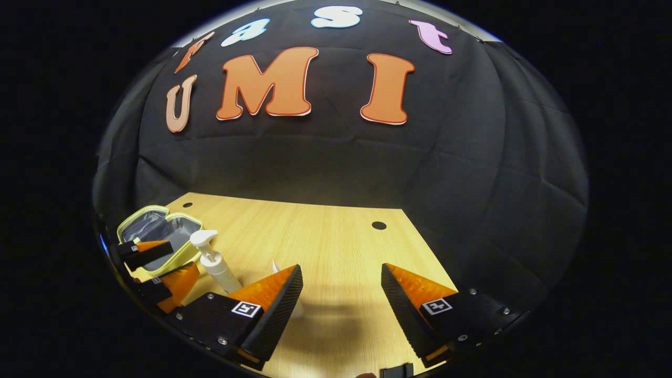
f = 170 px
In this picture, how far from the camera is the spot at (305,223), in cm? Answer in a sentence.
Seen from the camera, the spot at (305,223) lies at a depth of 54.9 centimetres.

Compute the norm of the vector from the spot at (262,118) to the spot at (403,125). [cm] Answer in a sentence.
Measured in 3D, the distance from the spot at (262,118) to the spot at (403,125) is 47.3 centimetres.

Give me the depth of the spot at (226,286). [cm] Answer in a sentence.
Relative to the camera, the spot at (226,286) sits at a depth of 20.3 centimetres.

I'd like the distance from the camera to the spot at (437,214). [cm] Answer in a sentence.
Measured from the camera, the spot at (437,214) is 67.0 centimetres away.

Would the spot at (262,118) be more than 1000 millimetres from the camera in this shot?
No

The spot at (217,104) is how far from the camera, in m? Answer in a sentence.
The distance from the camera to the spot at (217,104) is 0.416 metres.

